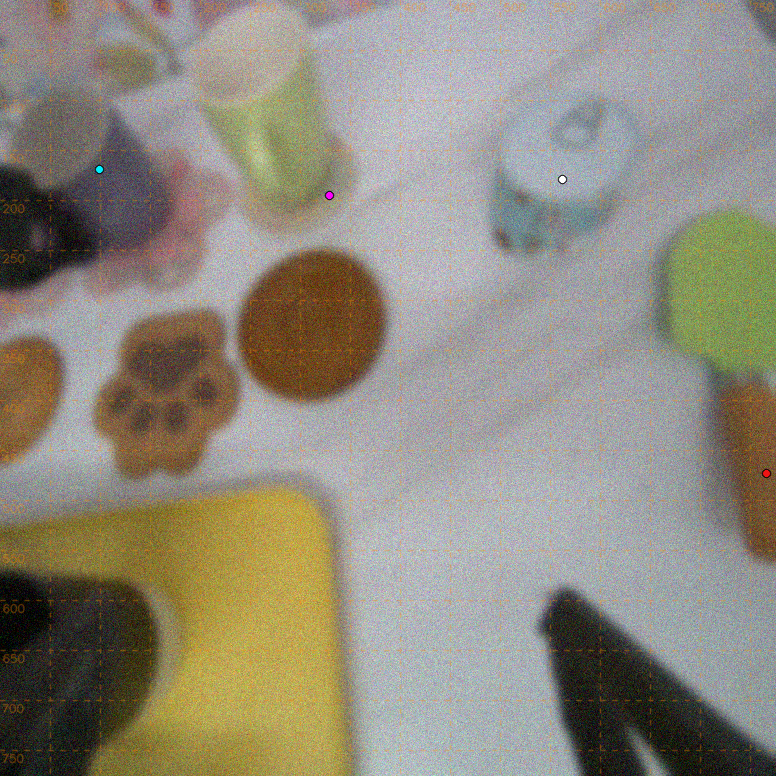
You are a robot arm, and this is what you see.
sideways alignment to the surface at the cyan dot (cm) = 16 left
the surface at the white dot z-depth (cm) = 24
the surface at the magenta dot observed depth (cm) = 35
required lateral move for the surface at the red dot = right
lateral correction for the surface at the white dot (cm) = 13 right
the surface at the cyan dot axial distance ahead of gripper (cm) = 28
